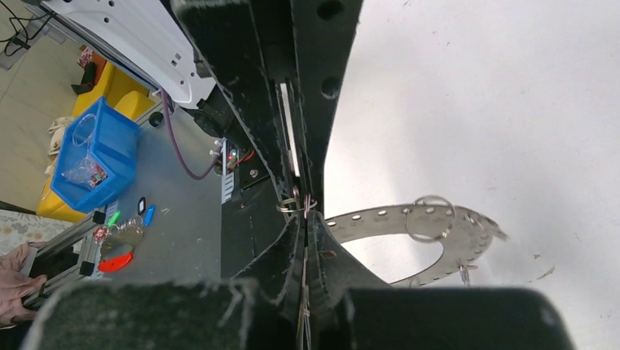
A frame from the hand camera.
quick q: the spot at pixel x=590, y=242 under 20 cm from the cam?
no
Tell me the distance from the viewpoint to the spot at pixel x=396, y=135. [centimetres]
About 46.2 cm from the camera.
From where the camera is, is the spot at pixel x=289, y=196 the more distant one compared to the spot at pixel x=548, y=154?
no
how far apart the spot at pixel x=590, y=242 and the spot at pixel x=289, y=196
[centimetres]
Around 28.7 cm, point to point.
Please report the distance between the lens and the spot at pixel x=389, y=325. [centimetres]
Its depth is about 3.1 cm.
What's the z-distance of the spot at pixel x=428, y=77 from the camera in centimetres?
Close to 47.6 cm.
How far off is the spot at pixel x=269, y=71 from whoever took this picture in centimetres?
12.7 cm or so.
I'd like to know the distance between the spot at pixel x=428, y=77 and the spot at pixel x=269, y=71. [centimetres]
I get 40.2 cm.
